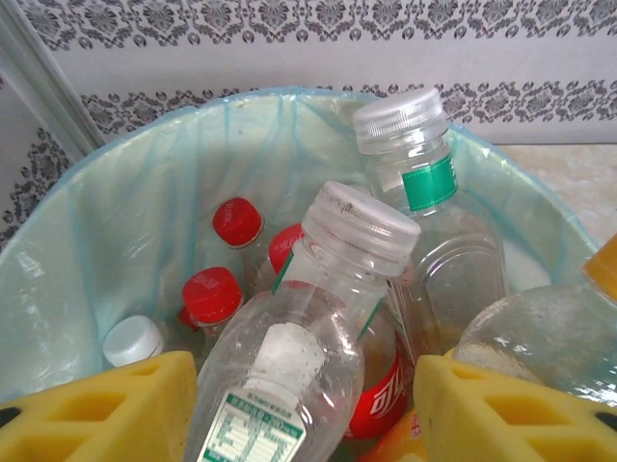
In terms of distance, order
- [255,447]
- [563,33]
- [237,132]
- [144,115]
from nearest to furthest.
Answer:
[255,447] → [237,132] → [563,33] → [144,115]

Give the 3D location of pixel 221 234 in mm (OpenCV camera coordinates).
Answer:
(-53, 0, 250)

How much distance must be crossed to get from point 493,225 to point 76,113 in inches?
20.20

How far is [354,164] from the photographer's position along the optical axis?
23.5 cm

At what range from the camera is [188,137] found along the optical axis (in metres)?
0.20

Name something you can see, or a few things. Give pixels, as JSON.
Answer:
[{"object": "clear white-capped bottle", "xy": [289, 365]}]

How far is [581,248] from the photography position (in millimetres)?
162

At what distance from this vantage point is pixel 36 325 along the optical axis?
16.5cm

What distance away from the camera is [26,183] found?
0.43 metres

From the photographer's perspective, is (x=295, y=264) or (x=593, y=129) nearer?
(x=295, y=264)

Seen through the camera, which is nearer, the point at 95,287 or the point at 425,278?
the point at 425,278

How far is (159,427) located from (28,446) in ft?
0.07

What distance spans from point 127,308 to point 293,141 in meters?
0.15

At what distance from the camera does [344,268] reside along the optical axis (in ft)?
0.50

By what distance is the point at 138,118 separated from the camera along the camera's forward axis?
51.5 cm

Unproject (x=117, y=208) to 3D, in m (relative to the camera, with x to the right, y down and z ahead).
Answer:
(-0.097, -0.014, 0.199)

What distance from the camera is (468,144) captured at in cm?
18.6

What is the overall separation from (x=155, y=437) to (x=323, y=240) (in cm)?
9.9
